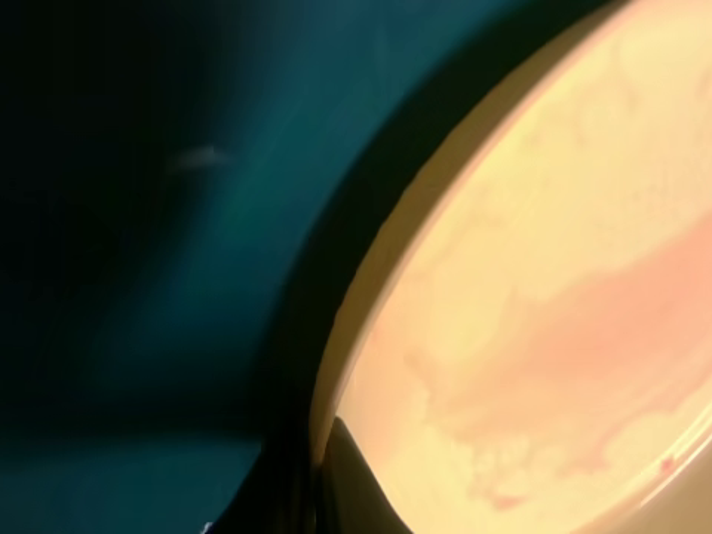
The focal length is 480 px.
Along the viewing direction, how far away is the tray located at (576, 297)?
It's about 4.4 inches away.
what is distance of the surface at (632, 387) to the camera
5.5 inches or so.
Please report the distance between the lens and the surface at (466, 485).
Looks like 4.8 inches.
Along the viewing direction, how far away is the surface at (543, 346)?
4.5 inches from the camera.
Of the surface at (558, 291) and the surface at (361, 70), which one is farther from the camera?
That's the surface at (558, 291).
